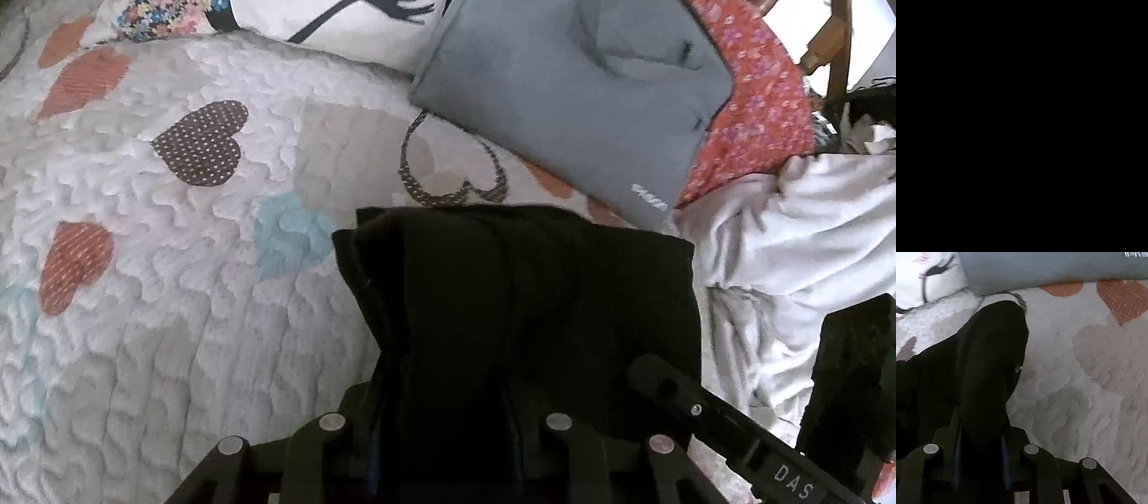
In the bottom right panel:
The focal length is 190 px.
(1) What distance is the spot at [1044, 379] from the camera at?
Solution: 21.6 cm
(2) Seen from the camera, which is farther off, the spot at [1055, 354] or the spot at [1125, 390]?
Solution: The spot at [1055, 354]
(3) Out of the spot at [1103, 361] and the spot at [1043, 318], which is closer in?
Solution: The spot at [1103, 361]
(4) Camera-to-spot at [935, 265] range?
Solution: 29.1 cm
(5) The spot at [1025, 400] — depth?
Solution: 20.9 cm
